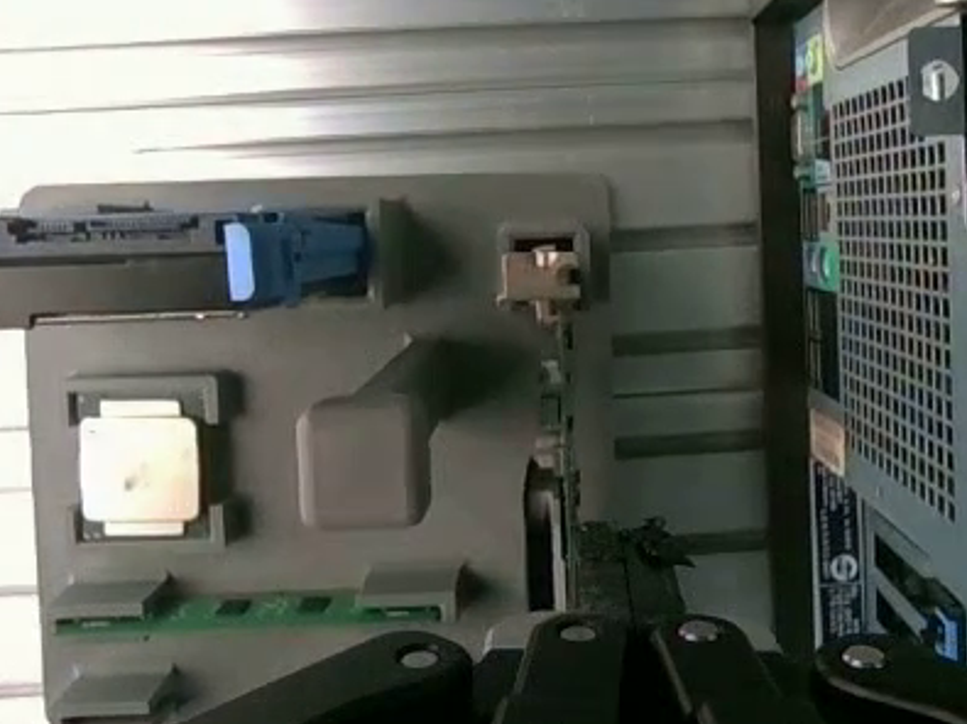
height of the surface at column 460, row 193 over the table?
~0.000 m.
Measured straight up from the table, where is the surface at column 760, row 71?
~0.015 m.
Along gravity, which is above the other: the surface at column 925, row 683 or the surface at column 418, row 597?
The surface at column 925, row 683.
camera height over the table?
~0.366 m.
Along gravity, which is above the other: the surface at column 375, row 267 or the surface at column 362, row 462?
The surface at column 362, row 462.
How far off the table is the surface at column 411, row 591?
~0.026 m.
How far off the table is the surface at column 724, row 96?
~0.000 m.
